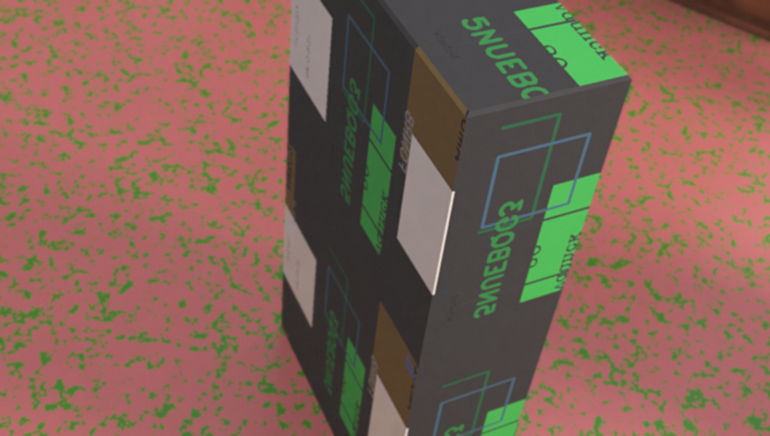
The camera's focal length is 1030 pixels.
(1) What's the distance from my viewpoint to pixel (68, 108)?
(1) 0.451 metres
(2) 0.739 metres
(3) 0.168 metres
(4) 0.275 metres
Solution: 1
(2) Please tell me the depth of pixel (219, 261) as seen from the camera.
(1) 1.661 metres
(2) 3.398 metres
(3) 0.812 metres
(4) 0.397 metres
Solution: 4
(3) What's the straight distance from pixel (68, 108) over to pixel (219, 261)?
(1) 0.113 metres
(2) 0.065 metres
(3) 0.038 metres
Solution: 1
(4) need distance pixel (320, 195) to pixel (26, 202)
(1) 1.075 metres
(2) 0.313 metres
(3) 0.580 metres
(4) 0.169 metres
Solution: 4
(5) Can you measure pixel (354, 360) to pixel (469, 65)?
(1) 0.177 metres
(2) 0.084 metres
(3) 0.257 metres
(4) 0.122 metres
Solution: 4
